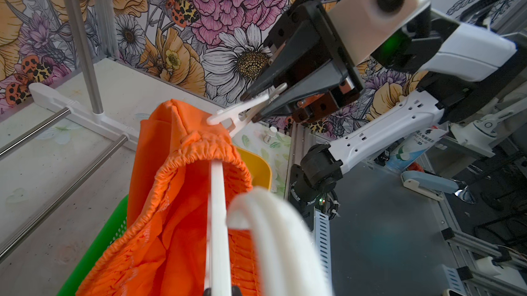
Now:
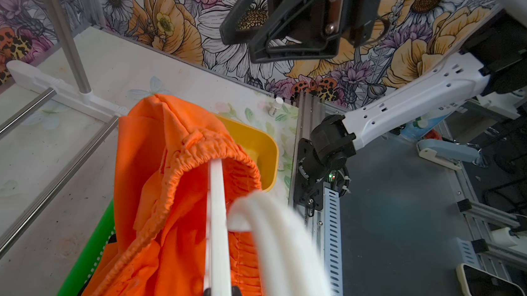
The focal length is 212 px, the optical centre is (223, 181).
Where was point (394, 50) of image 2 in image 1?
[374, 91]
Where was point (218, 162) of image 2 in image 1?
[218, 166]
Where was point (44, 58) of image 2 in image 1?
[62, 82]
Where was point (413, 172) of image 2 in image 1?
[399, 200]
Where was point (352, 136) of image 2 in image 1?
[339, 162]
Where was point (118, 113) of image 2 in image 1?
[126, 133]
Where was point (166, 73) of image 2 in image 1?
hidden
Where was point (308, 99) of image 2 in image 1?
[300, 130]
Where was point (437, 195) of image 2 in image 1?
[422, 223]
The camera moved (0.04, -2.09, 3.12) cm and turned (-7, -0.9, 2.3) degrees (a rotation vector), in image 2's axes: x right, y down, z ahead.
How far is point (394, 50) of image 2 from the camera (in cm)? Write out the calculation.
Same point in image 1: (374, 91)
Lens distortion: small, but non-square pixels can throw off triangulation
Depth ≈ 56.9 cm
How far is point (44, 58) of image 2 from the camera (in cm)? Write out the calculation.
Same point in image 1: (62, 82)
Lens distortion: small, but non-square pixels can throw off triangulation
Depth ≈ 58.0 cm
